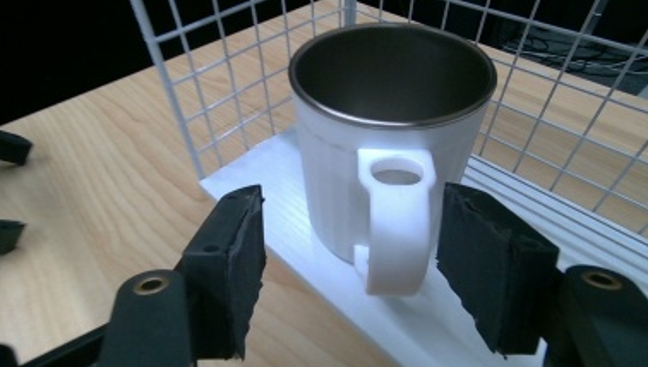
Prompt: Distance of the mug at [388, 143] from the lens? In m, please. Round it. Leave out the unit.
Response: 0.15

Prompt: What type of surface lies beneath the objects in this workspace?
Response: A light wood-grain surface.

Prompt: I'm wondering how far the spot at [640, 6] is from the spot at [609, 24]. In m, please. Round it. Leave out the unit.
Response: 0.12

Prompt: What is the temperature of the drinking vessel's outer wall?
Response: Its temperature cannot be determined from the photo.

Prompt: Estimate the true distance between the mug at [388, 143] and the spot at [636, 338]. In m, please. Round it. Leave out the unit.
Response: 0.10

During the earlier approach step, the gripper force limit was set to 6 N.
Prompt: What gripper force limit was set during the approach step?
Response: 6 N.

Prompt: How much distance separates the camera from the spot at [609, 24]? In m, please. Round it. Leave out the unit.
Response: 1.71

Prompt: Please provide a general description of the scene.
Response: A white mug with a metallic interior stands on a white platform, with its handle between two black gripper fingers. A white wire grid rises behind it, and a light wood-grain surface lies beneath. The background is dark, with some cables visible at the upper right.

